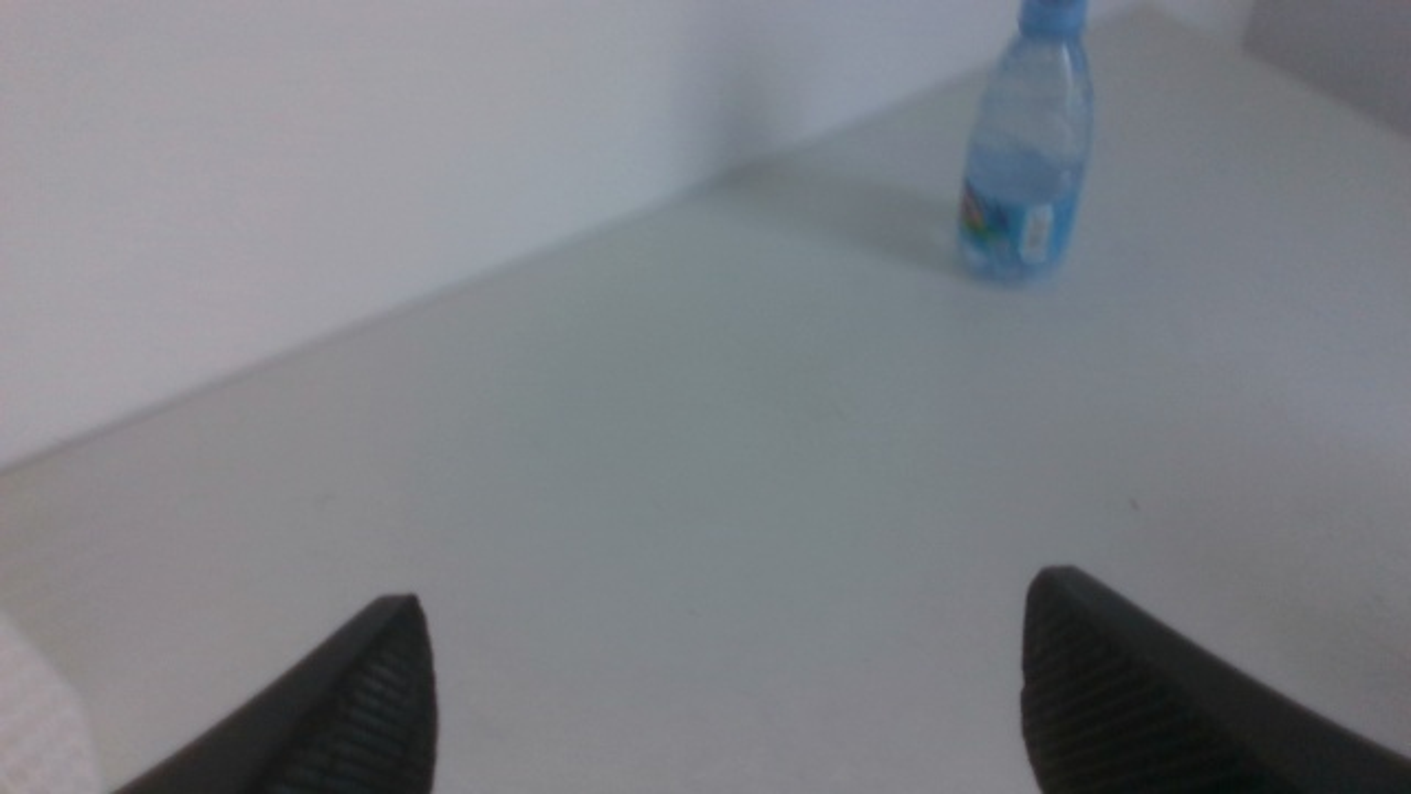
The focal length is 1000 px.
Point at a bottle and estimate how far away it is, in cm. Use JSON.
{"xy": [1030, 135], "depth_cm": 53.0}
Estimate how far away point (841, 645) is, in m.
0.444
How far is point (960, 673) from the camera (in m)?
0.431
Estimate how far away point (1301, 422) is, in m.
0.506
